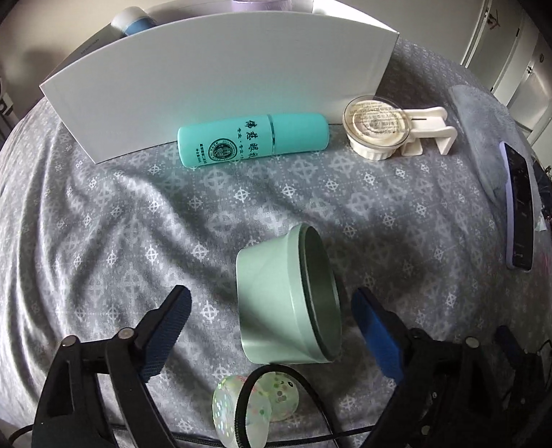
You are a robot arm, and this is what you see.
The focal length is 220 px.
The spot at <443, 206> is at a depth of 6.9 inches.
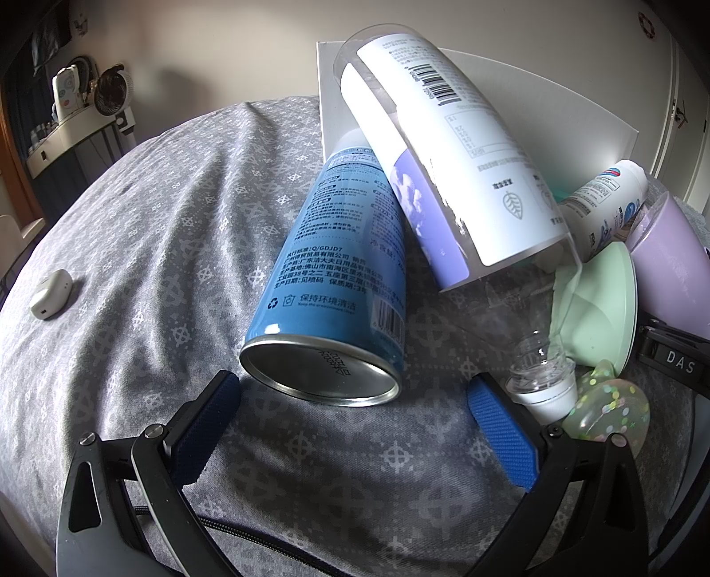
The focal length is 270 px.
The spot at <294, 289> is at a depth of 2.7 inches.
